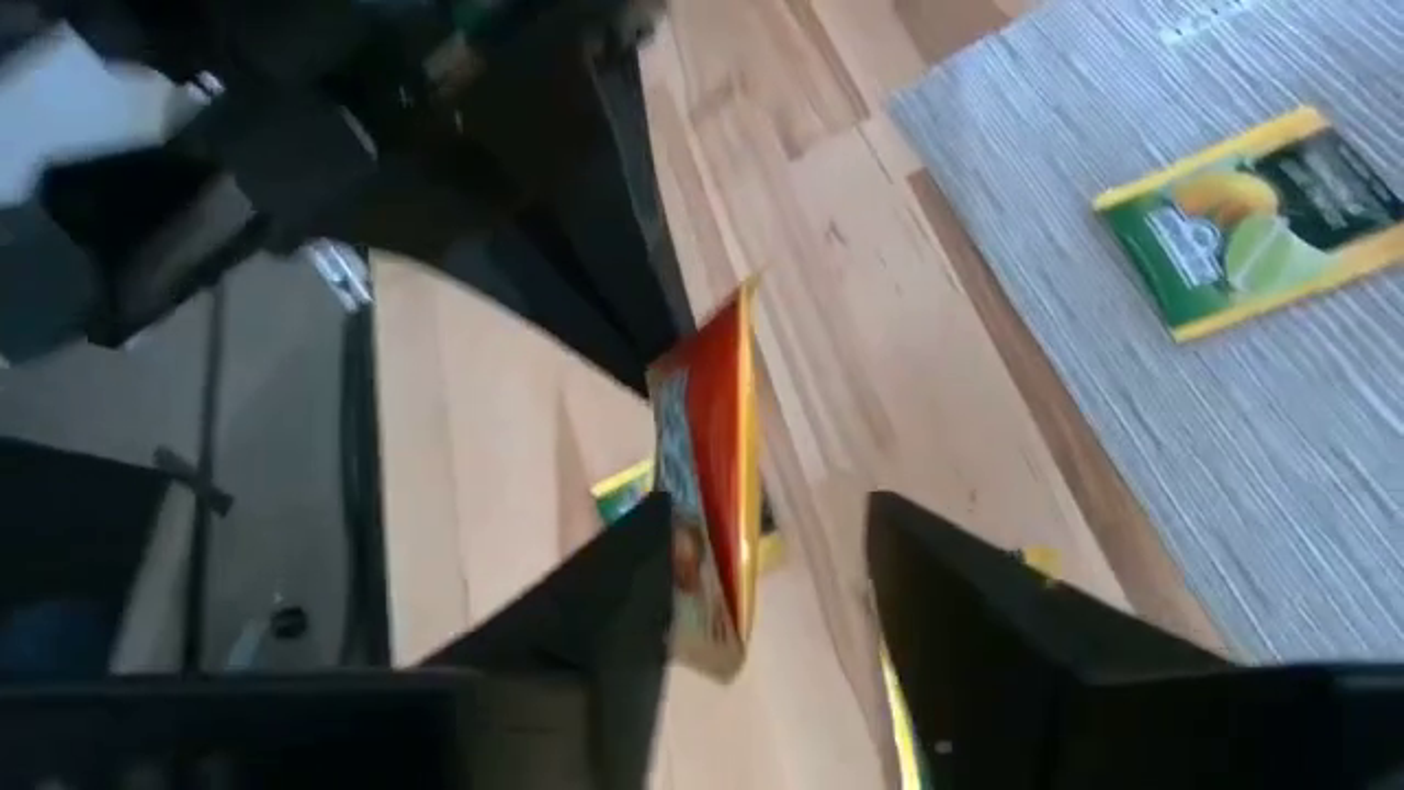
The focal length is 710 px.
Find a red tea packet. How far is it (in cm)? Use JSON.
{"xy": [705, 371], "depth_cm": 11.6}
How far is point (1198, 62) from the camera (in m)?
0.274
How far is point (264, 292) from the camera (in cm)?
206.0
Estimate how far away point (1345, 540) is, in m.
0.208
